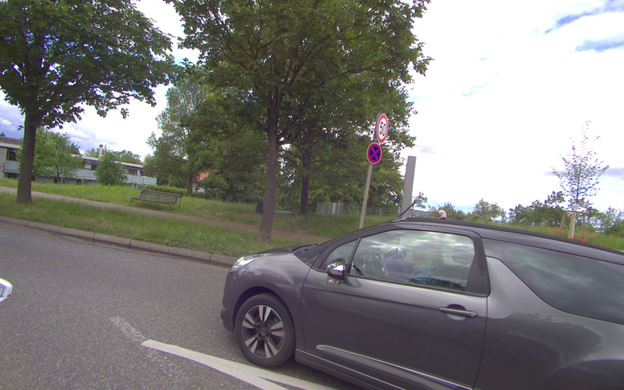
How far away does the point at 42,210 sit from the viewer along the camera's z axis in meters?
8.37

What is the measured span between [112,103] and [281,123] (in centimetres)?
882

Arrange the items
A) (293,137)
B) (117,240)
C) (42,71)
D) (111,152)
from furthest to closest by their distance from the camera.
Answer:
(111,152) → (42,71) → (293,137) → (117,240)

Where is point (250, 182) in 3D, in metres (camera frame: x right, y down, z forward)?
(-7.37, -2.45, 37.78)

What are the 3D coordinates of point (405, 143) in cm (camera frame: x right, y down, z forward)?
(420, -266, 1461)

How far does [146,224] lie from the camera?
30.1ft

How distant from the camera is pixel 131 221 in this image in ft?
30.3

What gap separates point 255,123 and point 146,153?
42163mm

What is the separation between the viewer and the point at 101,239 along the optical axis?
7375 millimetres

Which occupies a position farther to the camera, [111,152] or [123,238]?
[111,152]

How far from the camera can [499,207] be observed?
5336 cm

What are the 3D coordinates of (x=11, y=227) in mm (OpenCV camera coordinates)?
(-7157, 538, 7595)

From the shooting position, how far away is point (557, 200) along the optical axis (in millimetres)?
73220

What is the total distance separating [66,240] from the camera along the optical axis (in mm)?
6977

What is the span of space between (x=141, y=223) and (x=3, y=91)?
525 cm

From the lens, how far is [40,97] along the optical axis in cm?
1045

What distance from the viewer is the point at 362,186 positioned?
1401cm

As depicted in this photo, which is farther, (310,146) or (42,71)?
(42,71)

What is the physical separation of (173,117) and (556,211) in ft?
256

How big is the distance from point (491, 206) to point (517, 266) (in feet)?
193

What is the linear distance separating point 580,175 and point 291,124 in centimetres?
1153

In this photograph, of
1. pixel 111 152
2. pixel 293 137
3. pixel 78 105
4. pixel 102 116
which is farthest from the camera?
pixel 111 152

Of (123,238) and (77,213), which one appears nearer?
(123,238)
